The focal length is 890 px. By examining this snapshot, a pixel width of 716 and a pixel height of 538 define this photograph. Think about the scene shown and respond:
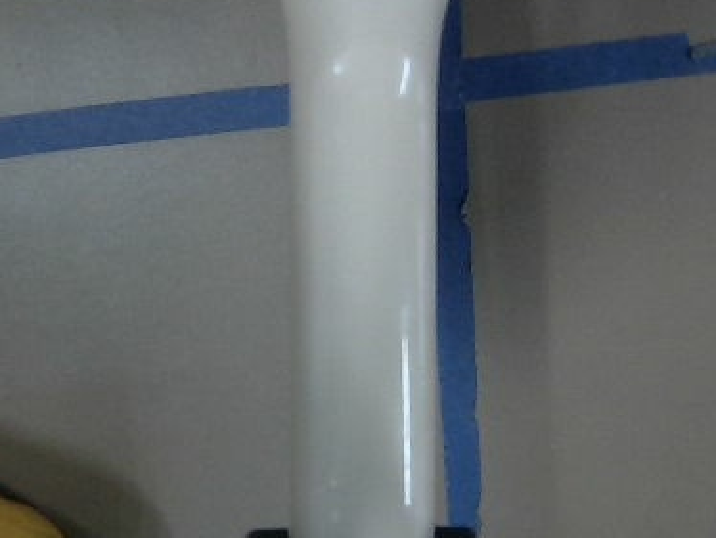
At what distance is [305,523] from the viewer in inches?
5.49

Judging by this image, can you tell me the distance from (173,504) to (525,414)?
103 millimetres

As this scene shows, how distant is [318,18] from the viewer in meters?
0.131

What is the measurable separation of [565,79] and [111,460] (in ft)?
0.514

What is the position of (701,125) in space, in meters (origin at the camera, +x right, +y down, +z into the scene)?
(0.079, -0.033, 0.210)

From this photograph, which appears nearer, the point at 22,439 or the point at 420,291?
the point at 420,291

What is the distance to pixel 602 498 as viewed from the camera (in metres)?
0.256

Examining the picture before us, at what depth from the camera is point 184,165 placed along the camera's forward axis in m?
0.209

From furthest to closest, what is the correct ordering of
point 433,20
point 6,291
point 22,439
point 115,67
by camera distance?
point 22,439 > point 6,291 > point 115,67 > point 433,20

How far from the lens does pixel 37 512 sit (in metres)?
0.248

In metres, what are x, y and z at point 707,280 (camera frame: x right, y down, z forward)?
(0.086, 0.003, 0.228)

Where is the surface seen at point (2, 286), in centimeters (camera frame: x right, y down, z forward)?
(-9.1, 0.4, 22.1)

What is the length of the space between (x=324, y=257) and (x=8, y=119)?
0.352 feet

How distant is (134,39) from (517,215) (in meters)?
0.099

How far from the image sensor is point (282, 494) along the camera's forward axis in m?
0.253

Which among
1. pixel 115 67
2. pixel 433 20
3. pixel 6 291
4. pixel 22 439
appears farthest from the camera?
pixel 22 439

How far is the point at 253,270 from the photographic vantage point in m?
0.222

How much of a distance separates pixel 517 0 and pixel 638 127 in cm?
4.1

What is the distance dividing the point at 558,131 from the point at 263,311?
8.4cm

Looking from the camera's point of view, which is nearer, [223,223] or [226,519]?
[223,223]

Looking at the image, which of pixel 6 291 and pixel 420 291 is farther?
pixel 6 291

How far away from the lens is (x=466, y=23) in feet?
0.649

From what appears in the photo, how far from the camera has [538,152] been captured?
0.693 feet
